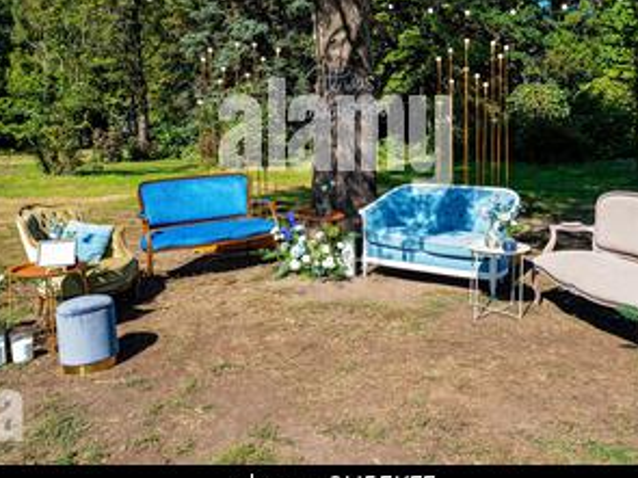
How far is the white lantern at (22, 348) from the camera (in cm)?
446.1
